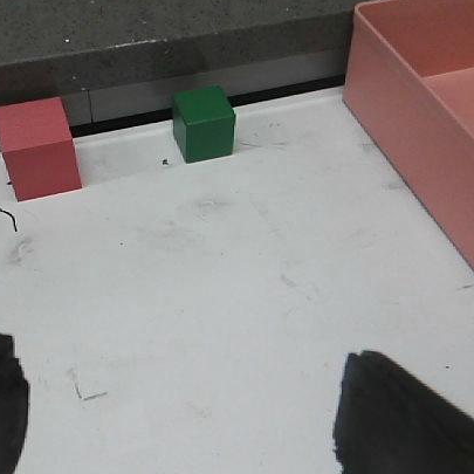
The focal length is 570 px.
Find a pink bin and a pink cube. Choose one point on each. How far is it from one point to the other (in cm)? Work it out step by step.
Pink bin: pixel (446, 71), depth ≈ 64.1 cm
Pink cube: pixel (35, 137), depth ≈ 48.0 cm
Gap across the image ≈ 42.5 cm
Depth gap = 64.1 − 48.0 = 16.1 cm
Straight-line distance = √(gap across the image² + depth gap²) = √(42.5² + 16.1²) = 45.4 cm
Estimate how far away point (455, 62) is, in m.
0.636
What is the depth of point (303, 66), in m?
0.594
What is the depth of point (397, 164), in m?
0.537
